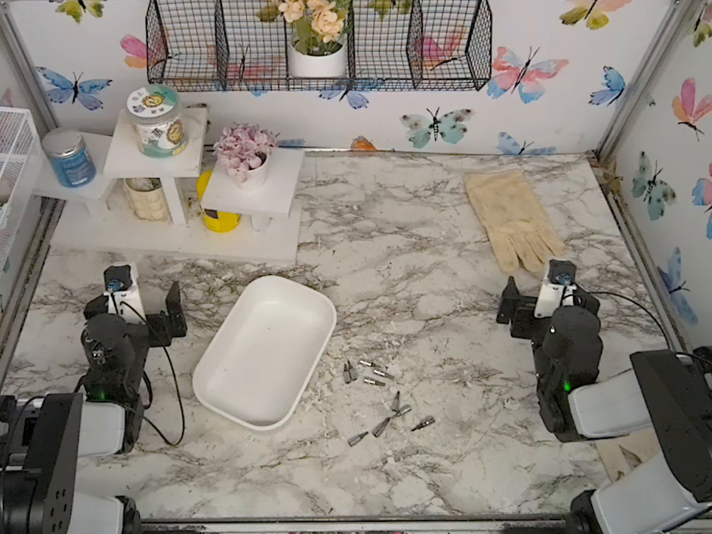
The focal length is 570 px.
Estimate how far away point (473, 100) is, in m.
1.162
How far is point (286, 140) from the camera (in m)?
1.268
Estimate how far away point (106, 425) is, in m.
0.630
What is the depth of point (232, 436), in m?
0.863
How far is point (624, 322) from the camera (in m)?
0.982
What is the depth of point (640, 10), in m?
1.013
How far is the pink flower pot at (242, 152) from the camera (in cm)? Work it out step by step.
Real size ≈ 9.5 cm
Edges: (213, 143), (270, 161)
Apparent size = √((270 - 213)² + (161 - 143)²) = 60 px
Distance = focal length × real size / apparent size = 570 × 9.5 / 60 = 90.2 cm
